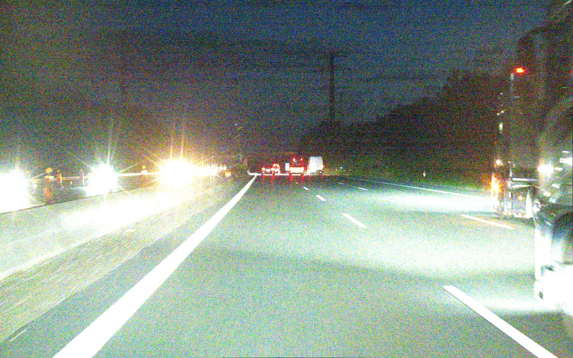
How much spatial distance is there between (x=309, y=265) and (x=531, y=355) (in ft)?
23.0

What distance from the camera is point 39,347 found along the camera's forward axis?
27.4ft

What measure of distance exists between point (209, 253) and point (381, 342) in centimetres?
857

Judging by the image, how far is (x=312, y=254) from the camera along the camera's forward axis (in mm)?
16707

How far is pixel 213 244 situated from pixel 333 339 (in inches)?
390

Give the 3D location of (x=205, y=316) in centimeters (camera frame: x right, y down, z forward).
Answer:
(-77, 137, 993)

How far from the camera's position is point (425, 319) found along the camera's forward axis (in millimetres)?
9929

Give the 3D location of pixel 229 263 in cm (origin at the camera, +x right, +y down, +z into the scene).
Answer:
(-82, 129, 1505)

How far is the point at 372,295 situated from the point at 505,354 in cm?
362

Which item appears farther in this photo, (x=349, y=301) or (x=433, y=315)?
(x=349, y=301)

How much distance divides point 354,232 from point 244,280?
925 cm

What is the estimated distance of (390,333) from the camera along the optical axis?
30.0 feet

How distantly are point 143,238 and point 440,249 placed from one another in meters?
5.82

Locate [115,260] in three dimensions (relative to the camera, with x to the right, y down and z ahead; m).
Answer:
(-2.57, 1.29, 15.52)

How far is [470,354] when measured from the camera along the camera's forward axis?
8.22 metres

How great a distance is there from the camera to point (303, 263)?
1517 centimetres

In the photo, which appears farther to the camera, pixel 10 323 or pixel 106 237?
pixel 106 237

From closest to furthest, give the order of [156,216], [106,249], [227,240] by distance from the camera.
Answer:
[106,249] < [227,240] < [156,216]

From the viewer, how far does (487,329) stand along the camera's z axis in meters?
9.28

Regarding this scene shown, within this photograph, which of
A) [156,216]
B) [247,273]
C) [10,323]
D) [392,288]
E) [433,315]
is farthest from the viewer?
[156,216]

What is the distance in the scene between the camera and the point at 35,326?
30.4 feet

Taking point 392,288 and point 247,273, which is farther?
point 247,273

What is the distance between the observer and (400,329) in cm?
935
